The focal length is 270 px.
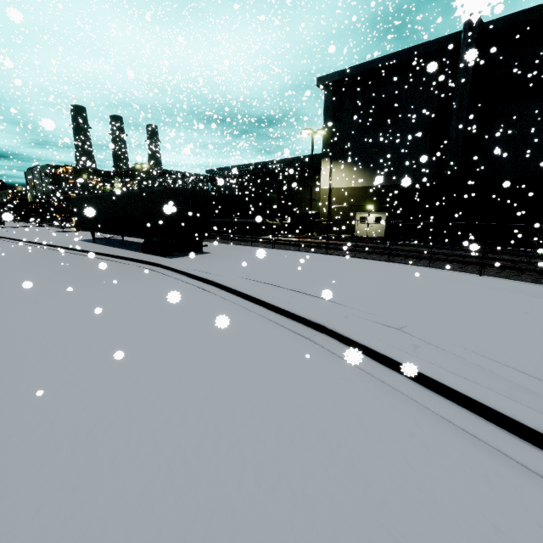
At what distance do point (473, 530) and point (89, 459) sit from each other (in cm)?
378

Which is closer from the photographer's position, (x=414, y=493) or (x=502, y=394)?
(x=414, y=493)

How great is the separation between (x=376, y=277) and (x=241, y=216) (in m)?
19.7

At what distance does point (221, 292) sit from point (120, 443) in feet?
19.6

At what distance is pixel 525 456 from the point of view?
2.93 metres

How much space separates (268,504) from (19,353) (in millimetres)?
5564

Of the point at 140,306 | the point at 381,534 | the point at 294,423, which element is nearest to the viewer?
the point at 381,534

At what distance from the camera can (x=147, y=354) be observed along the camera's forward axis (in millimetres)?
5168

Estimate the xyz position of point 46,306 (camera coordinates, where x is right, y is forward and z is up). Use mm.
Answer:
(-6531, 7871, -1021)

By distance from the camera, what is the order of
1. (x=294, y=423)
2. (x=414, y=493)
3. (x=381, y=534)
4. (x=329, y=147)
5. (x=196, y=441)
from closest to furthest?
(x=381, y=534)
(x=414, y=493)
(x=196, y=441)
(x=294, y=423)
(x=329, y=147)

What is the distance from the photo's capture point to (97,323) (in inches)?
261

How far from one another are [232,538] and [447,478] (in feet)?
7.17

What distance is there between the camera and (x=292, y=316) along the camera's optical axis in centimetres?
671

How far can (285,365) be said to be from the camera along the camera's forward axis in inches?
189

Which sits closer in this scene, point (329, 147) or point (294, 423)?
point (294, 423)

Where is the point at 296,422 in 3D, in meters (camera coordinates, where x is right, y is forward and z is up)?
(0.32, 3.49, -1.95)

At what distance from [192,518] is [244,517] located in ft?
1.52

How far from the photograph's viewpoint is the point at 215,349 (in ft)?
17.5

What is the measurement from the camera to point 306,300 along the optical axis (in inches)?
291

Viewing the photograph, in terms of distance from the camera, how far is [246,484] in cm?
269

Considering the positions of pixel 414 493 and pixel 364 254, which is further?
pixel 364 254

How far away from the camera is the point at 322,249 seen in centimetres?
1797

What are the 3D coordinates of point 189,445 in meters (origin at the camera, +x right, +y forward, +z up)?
(-0.95, 3.16, -2.02)
